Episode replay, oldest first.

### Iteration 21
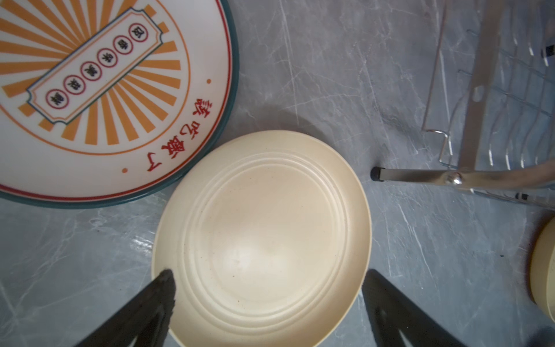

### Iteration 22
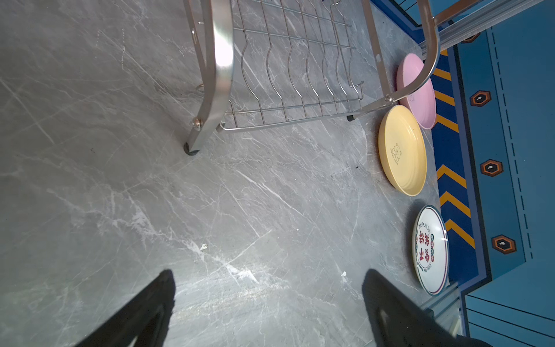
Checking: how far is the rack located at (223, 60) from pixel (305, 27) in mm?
In the real scene, the rack located at (223, 60) and pixel (305, 27) are separated by 322mm, point to point.
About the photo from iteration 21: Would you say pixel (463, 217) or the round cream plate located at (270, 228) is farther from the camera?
Comparing pixel (463, 217) with the round cream plate located at (270, 228), the object at greater depth is pixel (463, 217).
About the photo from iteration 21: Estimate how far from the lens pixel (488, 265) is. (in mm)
Pixel (488, 265) lies at roughly 312mm from the camera.
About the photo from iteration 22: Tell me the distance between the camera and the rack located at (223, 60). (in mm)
The rack located at (223, 60) sits 101mm from the camera.
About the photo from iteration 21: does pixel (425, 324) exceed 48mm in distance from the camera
Yes
